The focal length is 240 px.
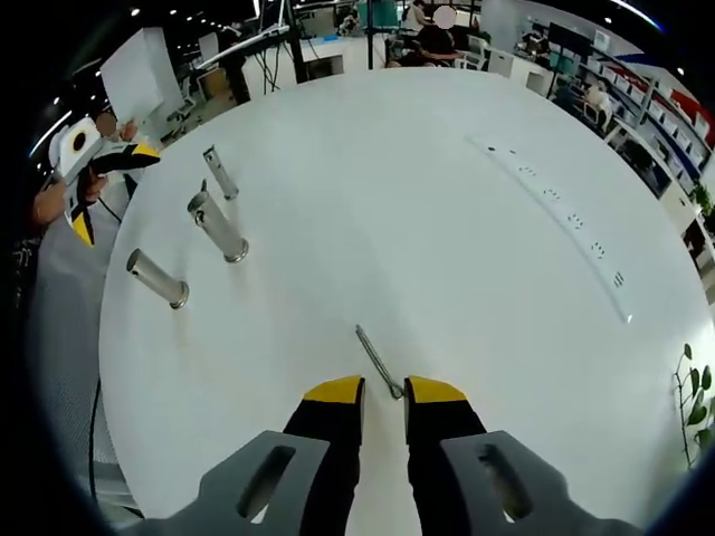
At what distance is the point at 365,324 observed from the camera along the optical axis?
0.150m

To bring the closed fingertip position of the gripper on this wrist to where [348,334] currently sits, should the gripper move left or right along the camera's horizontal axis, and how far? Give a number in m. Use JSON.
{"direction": "left", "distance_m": 0.019}

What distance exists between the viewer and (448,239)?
181 millimetres

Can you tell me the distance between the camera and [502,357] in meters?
0.134

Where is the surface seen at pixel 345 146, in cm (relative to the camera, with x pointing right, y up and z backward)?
(-3.1, 14.9, -25.1)

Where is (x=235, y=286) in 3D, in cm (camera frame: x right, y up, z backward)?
(-10.9, -1.1, -16.6)

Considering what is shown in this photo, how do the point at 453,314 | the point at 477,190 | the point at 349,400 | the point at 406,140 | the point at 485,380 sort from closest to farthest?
the point at 349,400 < the point at 485,380 < the point at 453,314 < the point at 477,190 < the point at 406,140

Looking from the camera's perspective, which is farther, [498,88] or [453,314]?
[498,88]

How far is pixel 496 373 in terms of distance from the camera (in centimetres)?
12.9

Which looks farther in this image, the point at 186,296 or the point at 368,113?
the point at 368,113

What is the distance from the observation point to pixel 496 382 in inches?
4.98

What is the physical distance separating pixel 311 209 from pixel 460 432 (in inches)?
7.73

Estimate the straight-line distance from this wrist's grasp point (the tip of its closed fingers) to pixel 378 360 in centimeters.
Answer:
1.5

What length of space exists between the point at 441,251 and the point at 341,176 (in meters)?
0.125

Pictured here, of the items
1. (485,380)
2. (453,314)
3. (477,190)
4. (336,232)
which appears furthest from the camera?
(477,190)

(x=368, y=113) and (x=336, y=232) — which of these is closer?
(x=336, y=232)

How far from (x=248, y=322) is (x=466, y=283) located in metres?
0.160

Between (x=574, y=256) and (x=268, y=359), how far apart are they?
11.06 inches

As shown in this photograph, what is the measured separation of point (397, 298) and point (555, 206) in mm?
219

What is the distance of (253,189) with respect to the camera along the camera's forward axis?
22.3 cm

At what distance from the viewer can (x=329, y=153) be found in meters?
0.246

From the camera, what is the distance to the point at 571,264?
0.166m

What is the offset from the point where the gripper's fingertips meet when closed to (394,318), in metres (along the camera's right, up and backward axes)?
(0.011, 0.032, -0.026)

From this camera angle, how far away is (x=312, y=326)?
15.0 centimetres

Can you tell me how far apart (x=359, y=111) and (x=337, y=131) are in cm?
7.7

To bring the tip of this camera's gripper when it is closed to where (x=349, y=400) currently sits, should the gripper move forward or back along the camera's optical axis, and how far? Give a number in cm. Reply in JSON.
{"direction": "back", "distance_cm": 4.1}

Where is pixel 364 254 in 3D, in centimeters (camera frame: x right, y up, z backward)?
(-0.6, 1.4, -17.6)
